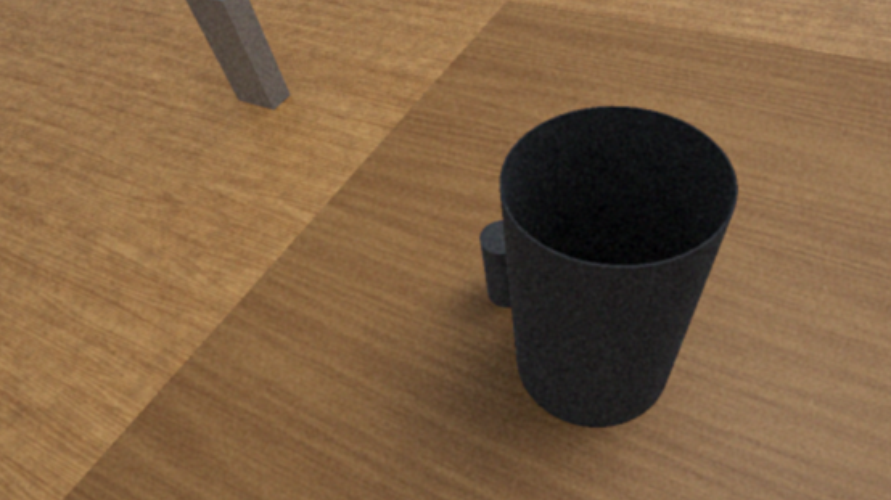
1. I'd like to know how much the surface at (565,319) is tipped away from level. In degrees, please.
Roughly 90 degrees.
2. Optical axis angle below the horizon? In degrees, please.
Roughly 48 degrees.
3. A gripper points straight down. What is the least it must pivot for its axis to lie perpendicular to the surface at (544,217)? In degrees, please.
Roughly 90 degrees.
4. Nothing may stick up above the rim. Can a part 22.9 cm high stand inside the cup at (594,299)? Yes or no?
No.
